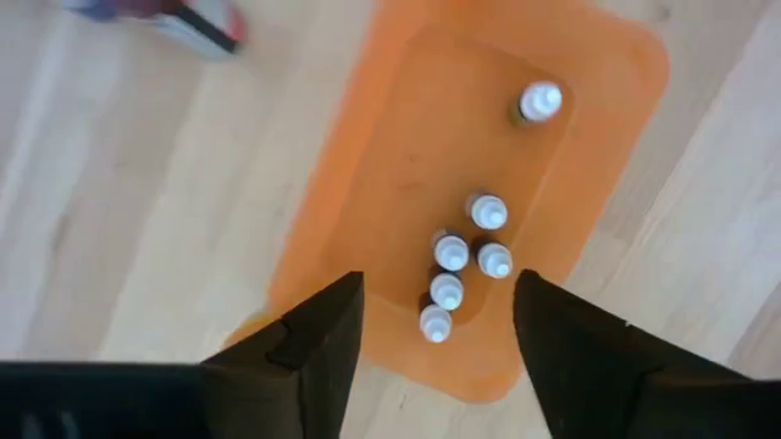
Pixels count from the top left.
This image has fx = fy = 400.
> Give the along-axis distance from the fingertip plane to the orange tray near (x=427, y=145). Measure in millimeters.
That'd be 143 mm.
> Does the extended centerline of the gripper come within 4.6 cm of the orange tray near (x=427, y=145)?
yes
